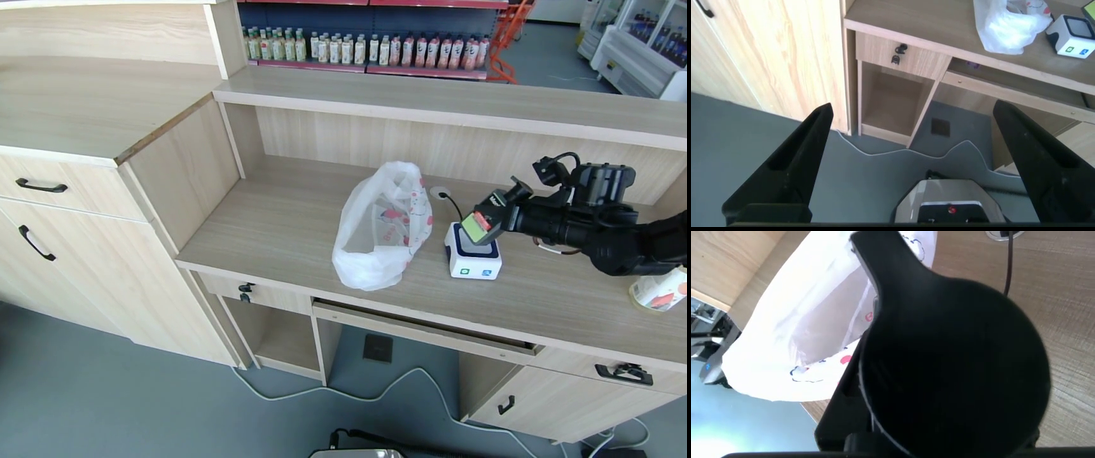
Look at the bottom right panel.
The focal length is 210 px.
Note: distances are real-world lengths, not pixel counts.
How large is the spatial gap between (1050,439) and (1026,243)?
26.3 centimetres

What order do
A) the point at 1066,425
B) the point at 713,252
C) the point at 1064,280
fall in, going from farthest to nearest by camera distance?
the point at 713,252 > the point at 1064,280 > the point at 1066,425

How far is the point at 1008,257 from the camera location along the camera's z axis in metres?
0.298

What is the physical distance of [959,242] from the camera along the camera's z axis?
34.5 cm

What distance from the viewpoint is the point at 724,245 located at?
52.3 centimetres

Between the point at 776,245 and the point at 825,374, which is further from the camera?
the point at 776,245

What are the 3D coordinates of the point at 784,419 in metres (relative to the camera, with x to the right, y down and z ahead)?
(-0.638, 0.458, 1.215)

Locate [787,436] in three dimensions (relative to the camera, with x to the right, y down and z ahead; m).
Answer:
(-0.595, 0.530, 1.158)

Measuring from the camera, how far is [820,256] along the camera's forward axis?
0.300 metres

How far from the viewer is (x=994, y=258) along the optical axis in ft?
1.006

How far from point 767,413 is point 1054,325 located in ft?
4.978

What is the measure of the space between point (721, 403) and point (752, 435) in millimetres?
510

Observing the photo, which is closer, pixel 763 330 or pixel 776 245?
pixel 763 330

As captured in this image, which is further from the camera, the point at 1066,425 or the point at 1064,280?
the point at 1064,280

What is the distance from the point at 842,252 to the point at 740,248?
0.423m

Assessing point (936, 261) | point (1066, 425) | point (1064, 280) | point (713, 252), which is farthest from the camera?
point (713, 252)

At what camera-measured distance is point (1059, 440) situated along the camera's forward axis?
0.195 meters

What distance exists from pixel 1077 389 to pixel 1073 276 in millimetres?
142

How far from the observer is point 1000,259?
0.301 metres

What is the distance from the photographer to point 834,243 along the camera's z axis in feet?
0.979

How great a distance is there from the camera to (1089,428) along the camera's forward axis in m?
0.190

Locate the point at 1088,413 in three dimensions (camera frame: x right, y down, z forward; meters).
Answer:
(0.188, 0.067, 0.194)

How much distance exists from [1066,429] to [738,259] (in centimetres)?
75.7
